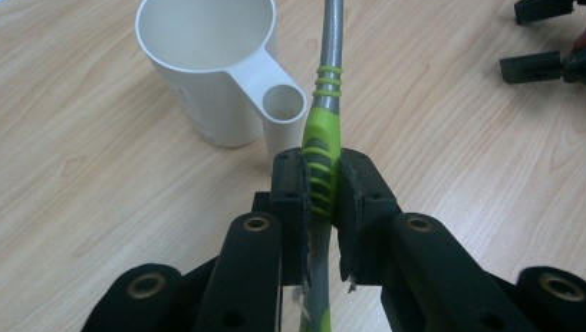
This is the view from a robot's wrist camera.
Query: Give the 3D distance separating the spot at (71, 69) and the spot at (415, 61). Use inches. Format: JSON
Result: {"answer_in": 11.9}
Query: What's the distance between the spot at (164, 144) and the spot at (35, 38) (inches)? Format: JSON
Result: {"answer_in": 6.6}
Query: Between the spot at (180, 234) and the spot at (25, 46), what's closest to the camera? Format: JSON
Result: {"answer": "spot at (180, 234)"}
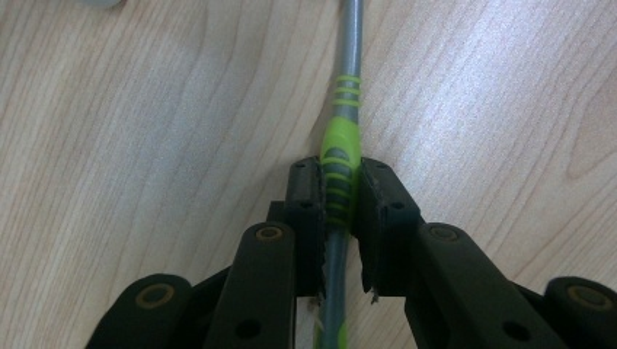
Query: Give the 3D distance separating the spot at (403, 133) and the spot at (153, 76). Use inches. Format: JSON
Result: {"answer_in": 3.3}
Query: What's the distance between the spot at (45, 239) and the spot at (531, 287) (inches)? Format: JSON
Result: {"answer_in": 7.1}
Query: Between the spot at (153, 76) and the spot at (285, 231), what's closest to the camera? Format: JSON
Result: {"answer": "spot at (285, 231)"}
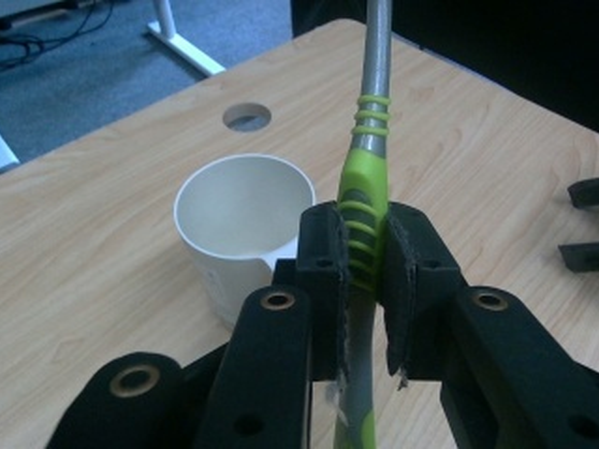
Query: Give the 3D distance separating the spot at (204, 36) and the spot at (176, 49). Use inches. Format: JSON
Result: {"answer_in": 7.4}
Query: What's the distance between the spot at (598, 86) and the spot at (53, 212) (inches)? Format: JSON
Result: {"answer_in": 46.9}
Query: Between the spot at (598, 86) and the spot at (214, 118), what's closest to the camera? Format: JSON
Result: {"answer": "spot at (214, 118)"}
